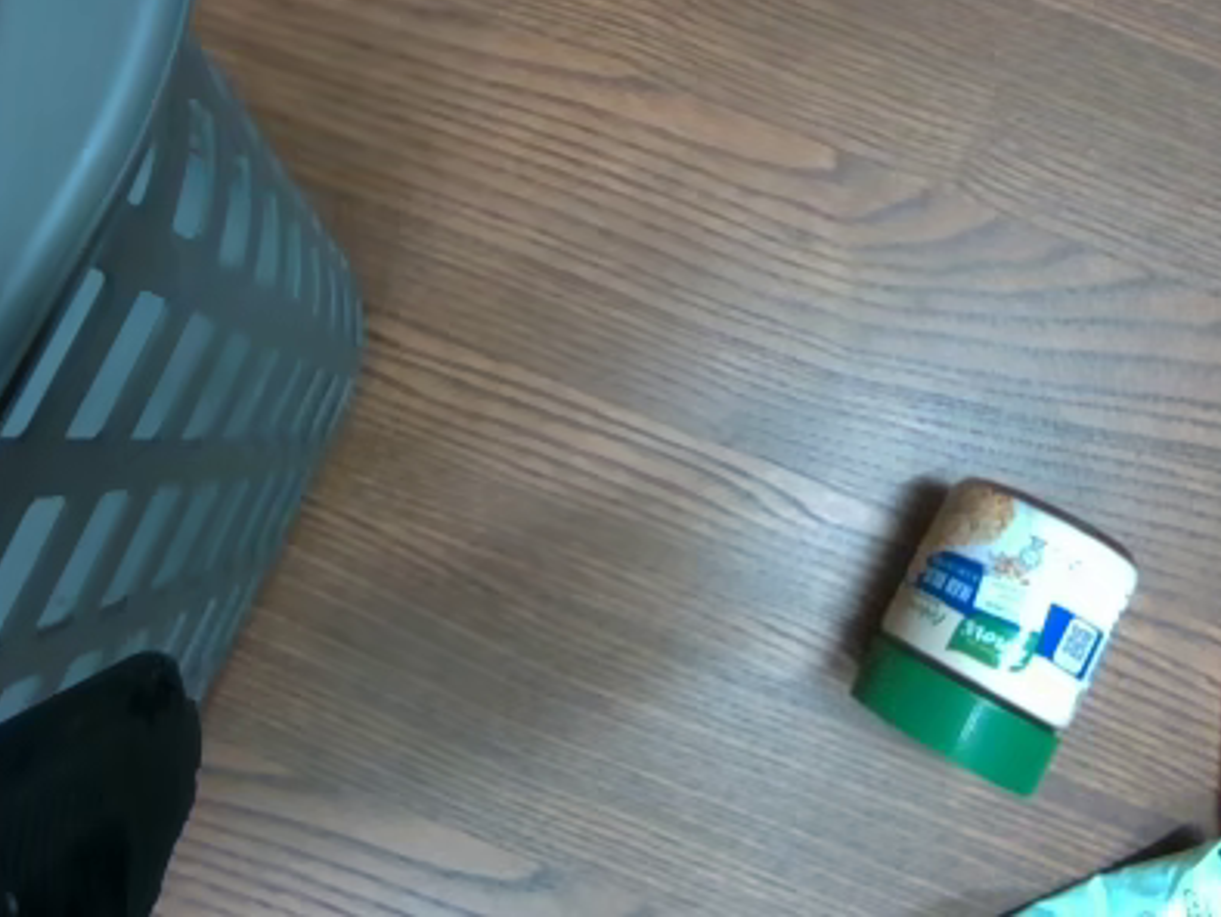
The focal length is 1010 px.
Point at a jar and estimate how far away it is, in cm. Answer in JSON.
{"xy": [983, 658], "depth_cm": 30.6}
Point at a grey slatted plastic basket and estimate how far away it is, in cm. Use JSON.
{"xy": [32, 302], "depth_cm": 9.9}
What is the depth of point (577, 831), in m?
0.36
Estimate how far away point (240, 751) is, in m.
0.35
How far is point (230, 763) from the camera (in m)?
0.35
